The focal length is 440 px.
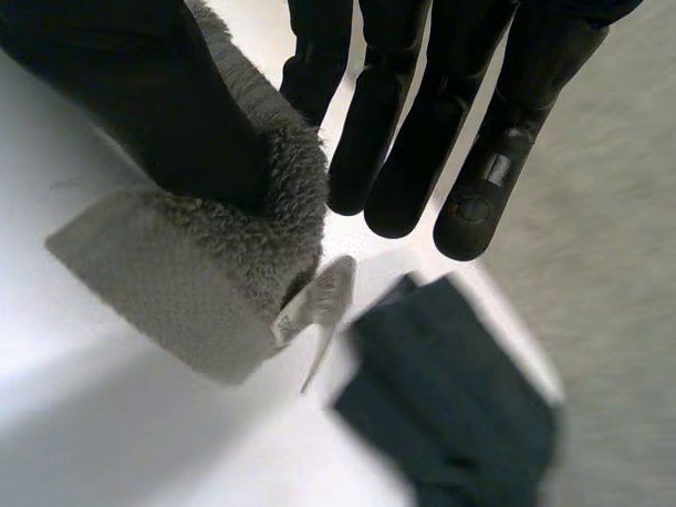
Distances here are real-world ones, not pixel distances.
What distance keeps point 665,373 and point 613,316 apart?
0.344ft

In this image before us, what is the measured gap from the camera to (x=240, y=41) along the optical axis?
0.567 metres

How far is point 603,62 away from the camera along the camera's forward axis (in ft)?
1.907

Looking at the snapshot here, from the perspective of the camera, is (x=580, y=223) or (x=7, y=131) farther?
(x=580, y=223)

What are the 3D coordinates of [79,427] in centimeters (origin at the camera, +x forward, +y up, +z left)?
(22.4, -9.1, 13.5)

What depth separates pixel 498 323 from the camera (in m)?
0.663

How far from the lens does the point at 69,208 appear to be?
283 mm

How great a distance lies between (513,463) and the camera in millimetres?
375

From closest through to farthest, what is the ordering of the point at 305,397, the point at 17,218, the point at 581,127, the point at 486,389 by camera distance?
the point at 17,218 → the point at 305,397 → the point at 486,389 → the point at 581,127

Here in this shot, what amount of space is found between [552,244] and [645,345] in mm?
195

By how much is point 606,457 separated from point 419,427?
555 mm

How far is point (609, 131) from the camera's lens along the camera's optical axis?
59.8 centimetres

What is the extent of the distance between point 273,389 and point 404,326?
0.121 meters

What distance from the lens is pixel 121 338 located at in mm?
263

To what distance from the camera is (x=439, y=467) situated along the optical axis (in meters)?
0.348

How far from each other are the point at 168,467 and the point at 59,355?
8.7 centimetres

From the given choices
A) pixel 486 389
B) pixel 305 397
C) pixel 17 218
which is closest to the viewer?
pixel 17 218

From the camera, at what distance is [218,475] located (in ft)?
0.852

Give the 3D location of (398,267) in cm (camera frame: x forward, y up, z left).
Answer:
(53.4, -1.7, -7.4)

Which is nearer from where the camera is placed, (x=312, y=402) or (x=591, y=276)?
(x=312, y=402)

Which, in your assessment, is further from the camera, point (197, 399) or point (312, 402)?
point (312, 402)

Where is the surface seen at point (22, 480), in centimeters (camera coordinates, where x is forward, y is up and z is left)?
(20.0, -10.6, 14.7)

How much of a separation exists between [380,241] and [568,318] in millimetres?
363
